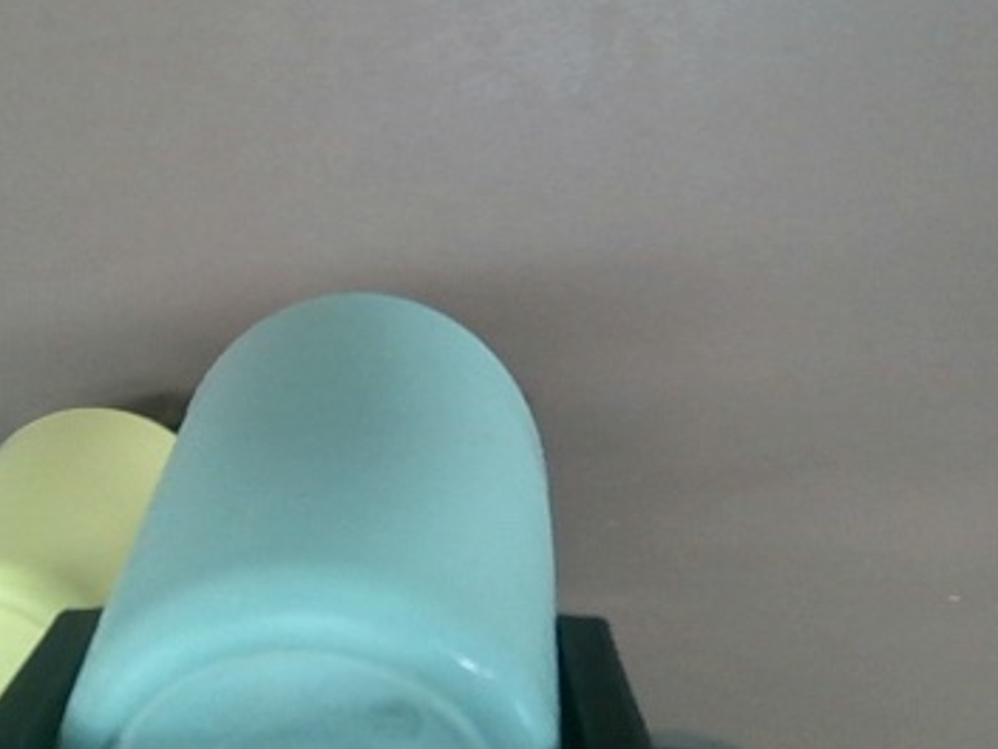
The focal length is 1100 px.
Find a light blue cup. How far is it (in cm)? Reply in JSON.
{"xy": [307, 744], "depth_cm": 11.6}
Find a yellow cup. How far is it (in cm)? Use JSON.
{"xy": [38, 534], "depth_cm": 22.9}
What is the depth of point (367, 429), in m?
0.155
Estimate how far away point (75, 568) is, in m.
0.223
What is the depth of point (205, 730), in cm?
11.6
